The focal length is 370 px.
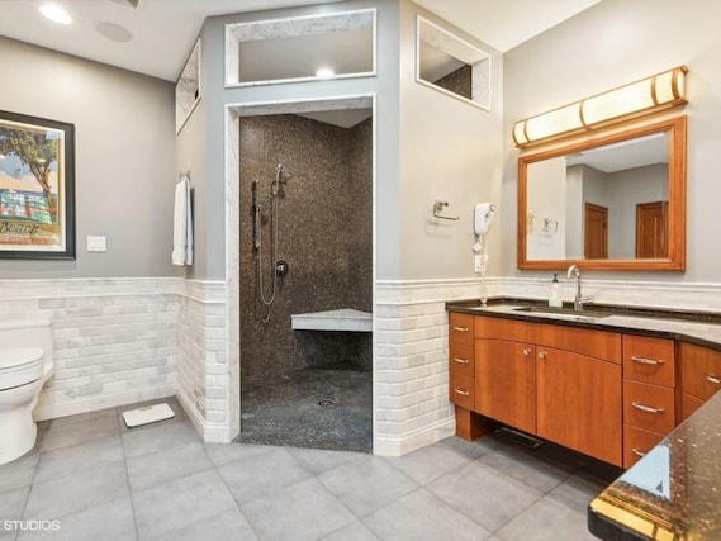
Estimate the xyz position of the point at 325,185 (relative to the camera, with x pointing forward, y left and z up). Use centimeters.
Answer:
(406, 40, 94)

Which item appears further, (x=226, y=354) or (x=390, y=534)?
(x=226, y=354)

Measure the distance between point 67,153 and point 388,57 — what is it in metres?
2.47

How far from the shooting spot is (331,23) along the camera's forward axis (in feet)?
7.54

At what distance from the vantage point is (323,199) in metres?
4.05

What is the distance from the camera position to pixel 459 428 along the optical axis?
8.20ft

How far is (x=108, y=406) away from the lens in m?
2.91

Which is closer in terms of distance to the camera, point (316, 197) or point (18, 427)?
point (18, 427)

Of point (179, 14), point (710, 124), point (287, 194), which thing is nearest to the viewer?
point (710, 124)

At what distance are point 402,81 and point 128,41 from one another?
78.9 inches

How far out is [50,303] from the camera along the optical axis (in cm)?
271

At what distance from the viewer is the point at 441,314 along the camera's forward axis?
2.46m

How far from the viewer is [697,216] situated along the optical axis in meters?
1.95

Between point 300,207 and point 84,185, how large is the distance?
1.86 metres

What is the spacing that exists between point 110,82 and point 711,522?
12.7 feet

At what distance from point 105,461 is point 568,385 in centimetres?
264

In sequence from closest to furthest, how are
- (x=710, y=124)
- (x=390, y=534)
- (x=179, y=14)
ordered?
(x=390, y=534), (x=710, y=124), (x=179, y=14)

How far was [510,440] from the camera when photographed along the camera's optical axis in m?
2.43

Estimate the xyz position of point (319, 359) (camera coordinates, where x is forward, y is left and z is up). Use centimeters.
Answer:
(403, 45, -98)

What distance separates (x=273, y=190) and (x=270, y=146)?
0.45 metres

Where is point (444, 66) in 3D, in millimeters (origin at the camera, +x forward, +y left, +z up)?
(2968, -676, 1649)

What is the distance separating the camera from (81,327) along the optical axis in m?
2.82
